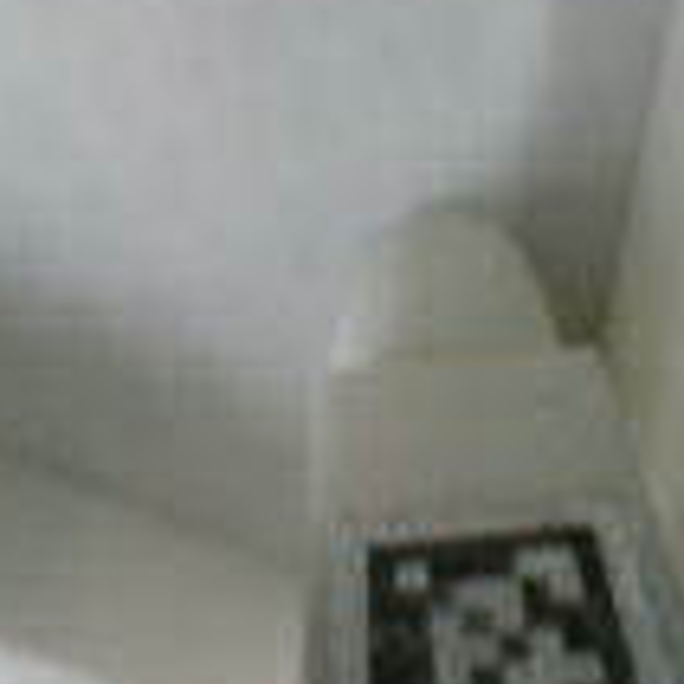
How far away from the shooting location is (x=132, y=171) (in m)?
0.135

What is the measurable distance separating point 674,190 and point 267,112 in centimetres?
5.2

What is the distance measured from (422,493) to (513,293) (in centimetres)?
3.5

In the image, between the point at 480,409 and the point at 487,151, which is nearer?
the point at 480,409

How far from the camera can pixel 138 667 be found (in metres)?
0.134

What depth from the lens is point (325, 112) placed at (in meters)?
0.133

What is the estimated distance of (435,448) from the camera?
95 mm

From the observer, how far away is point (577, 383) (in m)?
0.100

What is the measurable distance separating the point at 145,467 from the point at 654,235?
2.79 inches

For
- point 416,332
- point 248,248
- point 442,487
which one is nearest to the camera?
point 442,487

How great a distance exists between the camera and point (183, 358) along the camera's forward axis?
14.0cm

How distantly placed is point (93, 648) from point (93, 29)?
0.044 m

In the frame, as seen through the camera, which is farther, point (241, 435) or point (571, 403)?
point (241, 435)

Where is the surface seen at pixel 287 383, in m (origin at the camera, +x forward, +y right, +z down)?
(0.141, -0.007, 0.003)

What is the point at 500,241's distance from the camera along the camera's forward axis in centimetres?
13.2

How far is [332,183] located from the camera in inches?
5.30

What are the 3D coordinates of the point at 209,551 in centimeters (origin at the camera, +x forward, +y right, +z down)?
(14.5, -1.8, 1.6)

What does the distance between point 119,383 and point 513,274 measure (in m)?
0.054

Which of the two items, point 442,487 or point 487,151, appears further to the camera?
point 487,151

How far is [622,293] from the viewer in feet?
0.431

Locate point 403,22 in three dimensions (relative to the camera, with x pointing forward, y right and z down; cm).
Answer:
(13.0, 0.8, -2.3)

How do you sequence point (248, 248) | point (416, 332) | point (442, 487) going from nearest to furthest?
point (442, 487), point (416, 332), point (248, 248)
